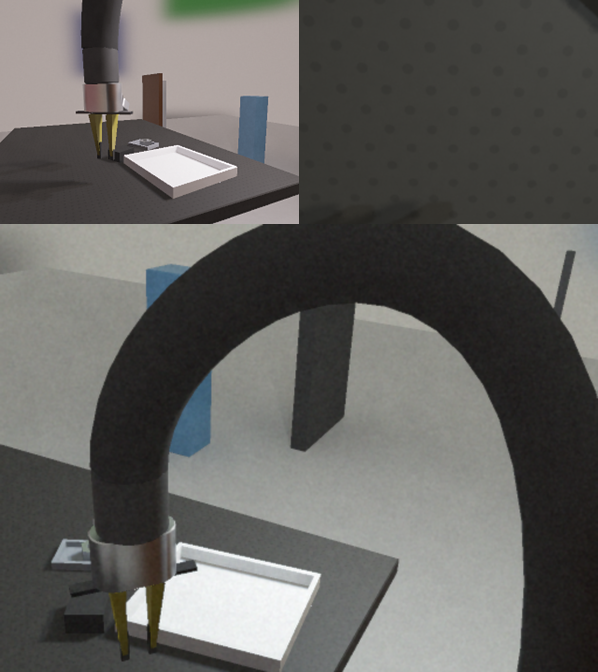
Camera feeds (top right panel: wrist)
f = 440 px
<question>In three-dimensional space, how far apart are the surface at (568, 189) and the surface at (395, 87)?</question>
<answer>8.3 centimeters</answer>
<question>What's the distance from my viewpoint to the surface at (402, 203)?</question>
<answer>19.0 centimeters</answer>
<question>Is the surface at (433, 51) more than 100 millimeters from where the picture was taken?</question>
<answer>yes</answer>
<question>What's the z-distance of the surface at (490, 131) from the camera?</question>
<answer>17.4 centimeters</answer>
